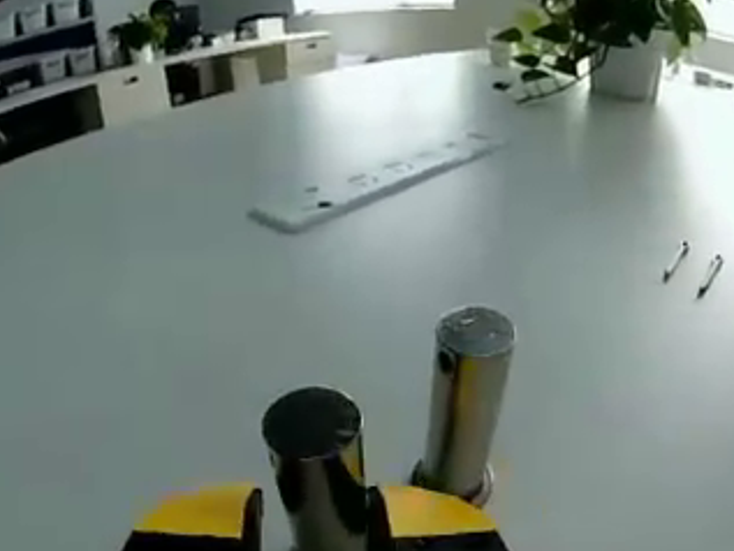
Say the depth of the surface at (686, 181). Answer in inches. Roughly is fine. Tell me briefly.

Depth: 15 inches.

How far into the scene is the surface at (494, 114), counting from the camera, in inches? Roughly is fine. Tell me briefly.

Around 23 inches.

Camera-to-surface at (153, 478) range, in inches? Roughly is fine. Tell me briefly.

The surface at (153, 478) sits about 6 inches away.

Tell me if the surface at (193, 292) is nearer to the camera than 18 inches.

yes

